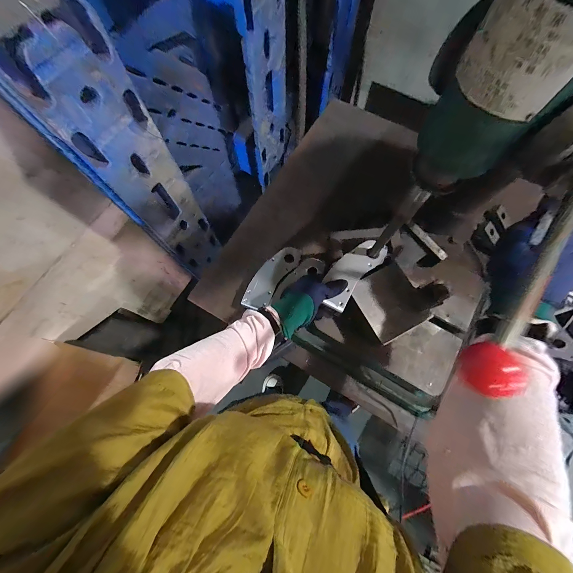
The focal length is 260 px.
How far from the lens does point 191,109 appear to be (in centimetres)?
67.8

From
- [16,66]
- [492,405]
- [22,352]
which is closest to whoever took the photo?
[492,405]

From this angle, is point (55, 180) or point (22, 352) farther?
point (22, 352)

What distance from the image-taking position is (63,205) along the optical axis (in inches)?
23.61

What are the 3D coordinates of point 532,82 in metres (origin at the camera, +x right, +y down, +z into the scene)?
(0.163, -0.135, 0.172)

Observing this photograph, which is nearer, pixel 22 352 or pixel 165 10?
pixel 165 10

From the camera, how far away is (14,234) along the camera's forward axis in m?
0.536

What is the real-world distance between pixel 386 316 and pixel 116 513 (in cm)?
44.2

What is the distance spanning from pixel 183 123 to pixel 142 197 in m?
0.269

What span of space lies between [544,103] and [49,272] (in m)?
0.909

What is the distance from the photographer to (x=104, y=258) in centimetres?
77.9

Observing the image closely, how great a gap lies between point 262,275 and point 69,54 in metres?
0.448

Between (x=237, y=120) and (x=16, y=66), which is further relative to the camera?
(x=237, y=120)

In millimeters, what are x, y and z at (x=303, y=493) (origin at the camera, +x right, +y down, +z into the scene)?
(14, 174, 219)

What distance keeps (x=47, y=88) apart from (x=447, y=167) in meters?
0.504

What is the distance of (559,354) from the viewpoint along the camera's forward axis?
52.3 cm

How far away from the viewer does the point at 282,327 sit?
429 mm

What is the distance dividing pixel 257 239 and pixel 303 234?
0.121 m

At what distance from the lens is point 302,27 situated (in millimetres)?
661

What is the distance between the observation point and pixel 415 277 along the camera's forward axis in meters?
0.597

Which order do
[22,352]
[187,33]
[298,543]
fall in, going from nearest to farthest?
[298,543], [187,33], [22,352]

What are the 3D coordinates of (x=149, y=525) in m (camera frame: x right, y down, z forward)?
(-0.089, 0.155, 0.169)

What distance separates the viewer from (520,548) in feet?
0.633
